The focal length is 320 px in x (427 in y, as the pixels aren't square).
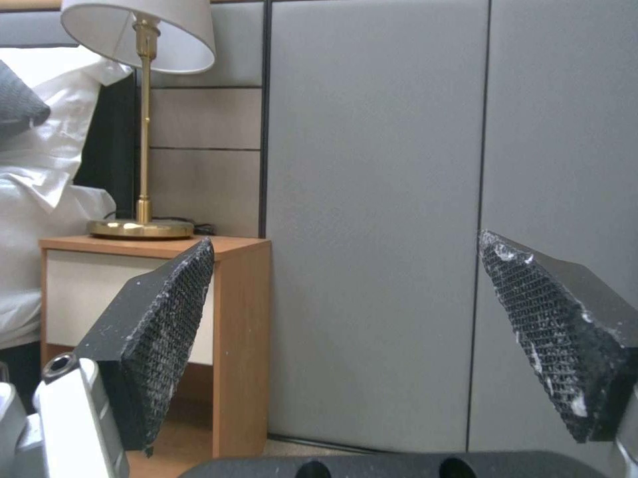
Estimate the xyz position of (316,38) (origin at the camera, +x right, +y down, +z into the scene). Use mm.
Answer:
(-9, -401, 845)

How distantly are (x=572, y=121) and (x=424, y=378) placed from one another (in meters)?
0.61

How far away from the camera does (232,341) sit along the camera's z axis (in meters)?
0.63

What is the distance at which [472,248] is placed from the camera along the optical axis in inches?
32.32

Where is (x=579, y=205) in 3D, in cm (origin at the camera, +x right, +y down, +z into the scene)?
(64.6, -6.8, 79.2)

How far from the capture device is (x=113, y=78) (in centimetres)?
79.4

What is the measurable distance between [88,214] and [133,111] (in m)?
0.24

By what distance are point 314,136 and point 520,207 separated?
1.783ft

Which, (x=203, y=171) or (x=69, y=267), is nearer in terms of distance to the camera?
(x=69, y=267)

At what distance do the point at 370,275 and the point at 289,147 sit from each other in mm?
334

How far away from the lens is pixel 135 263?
579 millimetres

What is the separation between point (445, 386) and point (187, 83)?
3.018ft

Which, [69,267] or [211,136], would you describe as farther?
[211,136]

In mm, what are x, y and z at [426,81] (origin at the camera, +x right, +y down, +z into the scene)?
(273, -306, 819)

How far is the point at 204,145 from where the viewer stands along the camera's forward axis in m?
0.87

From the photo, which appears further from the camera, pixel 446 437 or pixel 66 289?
pixel 446 437

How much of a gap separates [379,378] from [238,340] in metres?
0.41

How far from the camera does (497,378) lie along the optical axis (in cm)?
83.4

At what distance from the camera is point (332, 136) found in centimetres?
84.8

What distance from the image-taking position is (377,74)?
0.83 metres

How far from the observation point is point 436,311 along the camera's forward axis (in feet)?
2.76
